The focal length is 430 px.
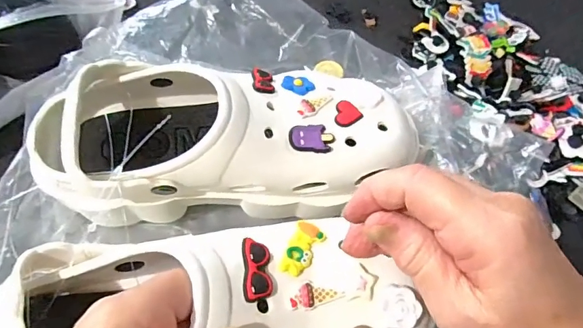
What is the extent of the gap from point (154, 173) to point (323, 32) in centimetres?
20.5

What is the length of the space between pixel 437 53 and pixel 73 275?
372 millimetres

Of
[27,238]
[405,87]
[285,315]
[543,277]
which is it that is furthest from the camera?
[405,87]

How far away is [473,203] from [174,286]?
132 millimetres

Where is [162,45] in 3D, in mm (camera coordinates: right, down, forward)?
(-108, -99, 360)

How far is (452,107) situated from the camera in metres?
0.353

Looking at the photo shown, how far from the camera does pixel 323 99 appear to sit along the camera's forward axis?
0.294m

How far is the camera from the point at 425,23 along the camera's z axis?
1.451ft

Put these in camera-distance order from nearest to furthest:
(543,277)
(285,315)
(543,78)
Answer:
(543,277) → (285,315) → (543,78)

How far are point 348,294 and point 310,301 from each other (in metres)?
0.021

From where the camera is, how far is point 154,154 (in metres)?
0.308

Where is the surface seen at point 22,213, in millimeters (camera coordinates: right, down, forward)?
(-196, 36, 315)

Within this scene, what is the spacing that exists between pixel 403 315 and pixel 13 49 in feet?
1.288

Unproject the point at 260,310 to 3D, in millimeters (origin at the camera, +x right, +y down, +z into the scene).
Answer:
(-16, 74, 217)

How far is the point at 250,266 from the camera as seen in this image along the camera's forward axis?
0.218 meters

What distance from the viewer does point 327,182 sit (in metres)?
0.285

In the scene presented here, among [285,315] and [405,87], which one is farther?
[405,87]

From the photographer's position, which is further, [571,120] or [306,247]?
[571,120]

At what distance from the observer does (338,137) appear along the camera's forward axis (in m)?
0.280

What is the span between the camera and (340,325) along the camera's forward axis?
0.223m

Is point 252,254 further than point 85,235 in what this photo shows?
No

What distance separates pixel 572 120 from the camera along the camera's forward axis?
0.373 meters

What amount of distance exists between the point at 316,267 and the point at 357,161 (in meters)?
0.082
